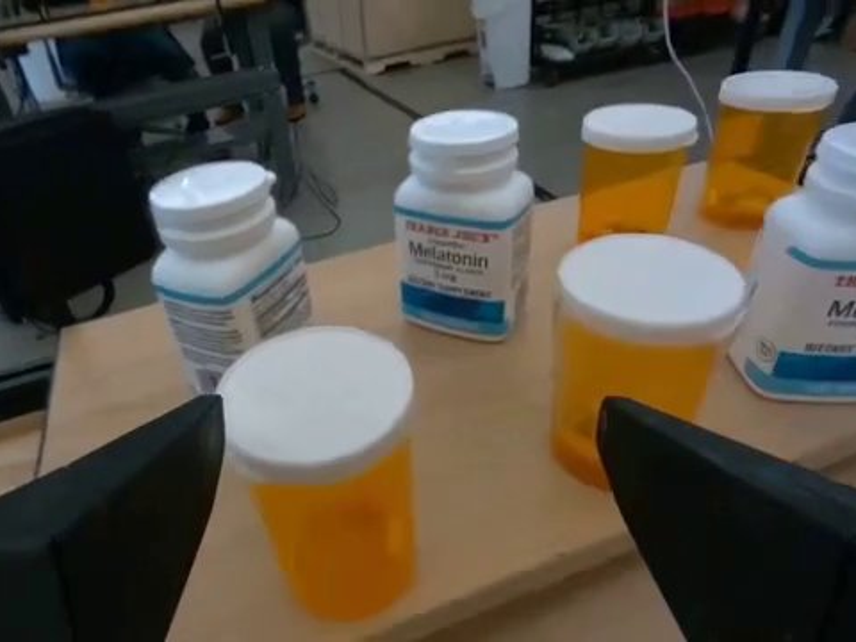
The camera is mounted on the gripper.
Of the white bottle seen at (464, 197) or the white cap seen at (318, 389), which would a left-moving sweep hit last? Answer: The white cap.
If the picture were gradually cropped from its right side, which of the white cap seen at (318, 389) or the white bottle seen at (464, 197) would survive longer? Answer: The white cap.
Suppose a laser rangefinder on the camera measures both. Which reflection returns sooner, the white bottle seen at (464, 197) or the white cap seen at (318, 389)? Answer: The white cap.
